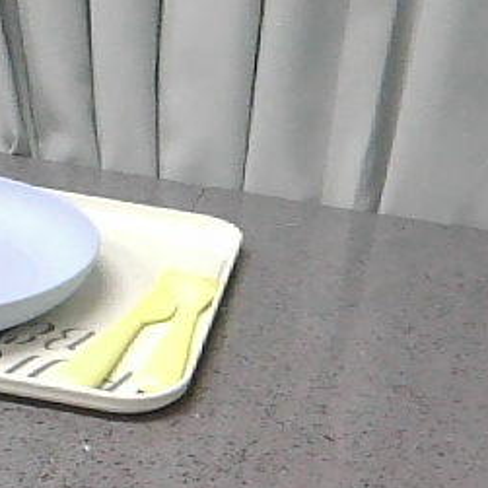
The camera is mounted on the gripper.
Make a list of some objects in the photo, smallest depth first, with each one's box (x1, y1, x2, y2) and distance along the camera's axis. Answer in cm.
yellow plastic utensil: [52, 272, 177, 387], 48.4 cm
yellow plastic utensil: [136, 272, 220, 393], 49.0 cm

